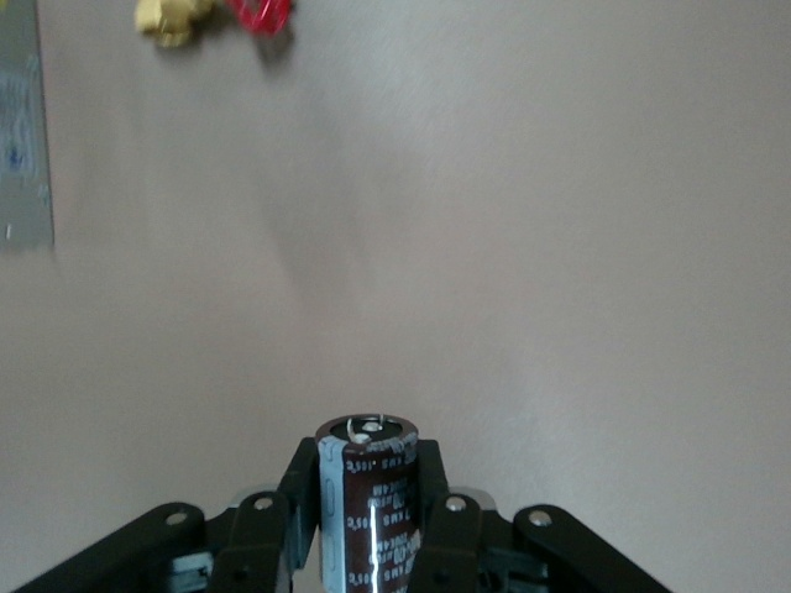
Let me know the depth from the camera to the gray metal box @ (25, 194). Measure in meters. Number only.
0.247
